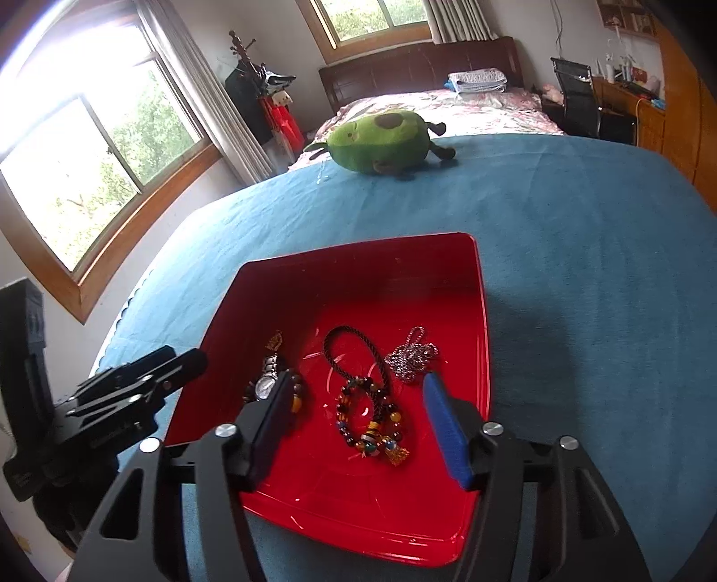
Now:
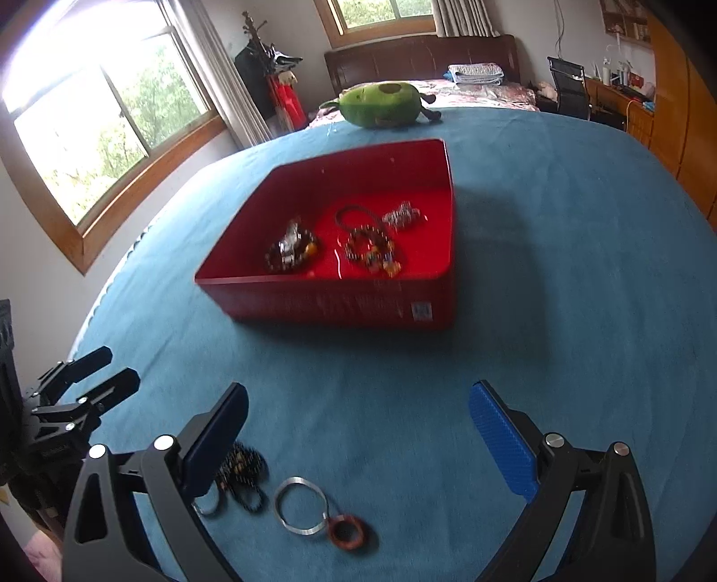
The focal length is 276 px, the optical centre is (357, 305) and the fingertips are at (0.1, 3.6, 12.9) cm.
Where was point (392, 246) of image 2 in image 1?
[397, 419]
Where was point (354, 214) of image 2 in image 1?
[348, 345]
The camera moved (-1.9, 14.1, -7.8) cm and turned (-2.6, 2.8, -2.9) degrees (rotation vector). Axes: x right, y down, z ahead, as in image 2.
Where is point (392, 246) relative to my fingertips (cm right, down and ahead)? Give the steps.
Match in image 1: (397, 419)
Lens distortion: small
Corrected for the turn = (397, 419) rotated by (2.6, -2.8, 2.9) degrees = (377, 406)
Parallax in y = 406 − 246 = 160 px
Pixels from centre = 406 − 305 = 101 px
Depth = (focal length × move down − pixels from centre × move ahead) ÷ parallax = (276 × 14.1 − 101 × (-7.8)) ÷ 160 = (3891.6 − (-787.8)) ÷ 160 = 4679.4 ÷ 160 = 29.2 cm
Right of the camera ≈ 3.7 cm
Down from the camera ≈ -6.4 cm
Offset = (right, down, depth) − fingertips = (3.7, -6.4, 29.2) − (0.1, 3.6, 12.9) = (3.6, -10.0, 16.3) cm
Would the fingertips close on that exact spot? no
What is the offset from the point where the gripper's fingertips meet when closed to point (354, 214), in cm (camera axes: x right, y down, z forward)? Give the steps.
Match in image 1: (348, 345)
Lens distortion: small
Corrected for the turn = (348, 345) rotated by (2.6, -2.8, 2.9) degrees = (333, 332)
Parallax in y = 332 − 214 = 118 px
Pixels from centre = 332 − 305 = 27 px
Depth = (focal length × move down − pixels from centre × move ahead) ÷ parallax = (276 × 14.1 − 27 × (-7.8)) ÷ 118 = (3891.6 − (-210.6)) ÷ 118 = 4102.2 ÷ 118 = 34.8 cm
Right of the camera ≈ -0.4 cm
Down from the camera ≈ -11.9 cm
Offset = (right, down, depth) − fingertips = (-0.4, -11.9, 34.8) − (0.1, 3.6, 12.9) = (-0.5, -15.5, 21.9) cm
Would the fingertips close on that exact spot? no
